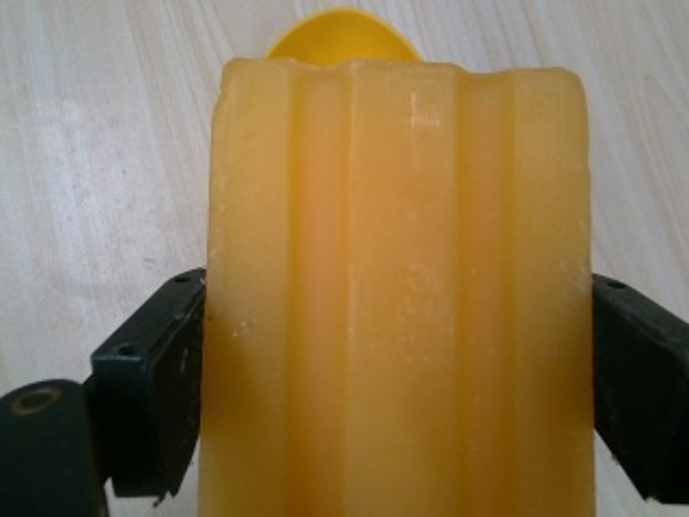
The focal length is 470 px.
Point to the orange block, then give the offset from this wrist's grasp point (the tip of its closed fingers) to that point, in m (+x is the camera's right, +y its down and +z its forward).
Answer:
(395, 291), offset (0.000, -0.003, -0.032)

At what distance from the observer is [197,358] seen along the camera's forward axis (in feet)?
0.26

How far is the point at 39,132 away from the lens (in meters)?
0.20

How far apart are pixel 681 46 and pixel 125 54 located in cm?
26.2

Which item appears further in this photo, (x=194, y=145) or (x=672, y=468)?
(x=194, y=145)

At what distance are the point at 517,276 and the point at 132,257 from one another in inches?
6.63

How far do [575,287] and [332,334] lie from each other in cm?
4.3

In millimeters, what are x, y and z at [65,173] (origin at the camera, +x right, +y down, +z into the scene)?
(-121, -37, 201)

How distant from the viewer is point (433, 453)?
0.08 m

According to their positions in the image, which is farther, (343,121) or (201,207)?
(201,207)

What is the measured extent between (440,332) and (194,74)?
182 millimetres

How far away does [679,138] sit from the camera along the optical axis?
0.22m

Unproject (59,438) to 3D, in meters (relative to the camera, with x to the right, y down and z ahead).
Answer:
(-0.034, 0.022, 0.056)

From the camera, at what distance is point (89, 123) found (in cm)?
20.4

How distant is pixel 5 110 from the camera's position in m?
0.20

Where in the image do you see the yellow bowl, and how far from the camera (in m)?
(341, 35), 0.156 m

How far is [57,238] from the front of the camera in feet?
0.65

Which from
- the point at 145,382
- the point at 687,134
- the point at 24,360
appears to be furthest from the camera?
the point at 687,134

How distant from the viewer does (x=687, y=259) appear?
213 millimetres
